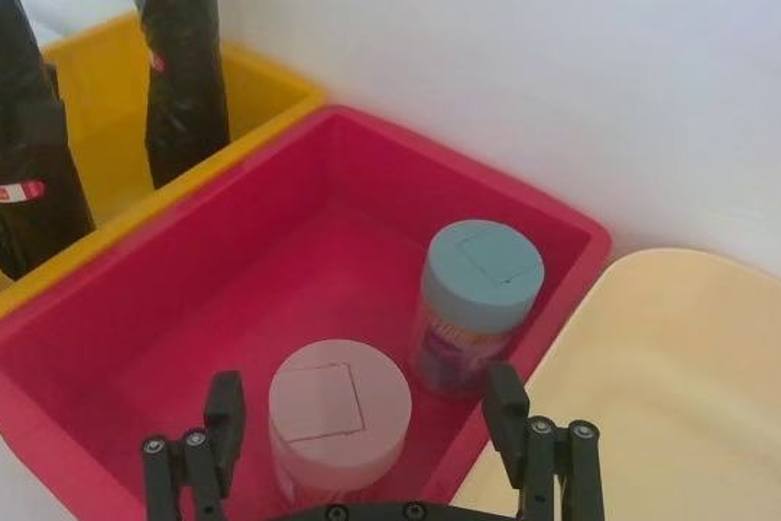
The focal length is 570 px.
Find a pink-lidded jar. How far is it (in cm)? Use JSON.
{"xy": [326, 416], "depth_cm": 18.8}
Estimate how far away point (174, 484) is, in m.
0.139
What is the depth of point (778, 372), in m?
0.266
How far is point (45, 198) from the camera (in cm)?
27.6
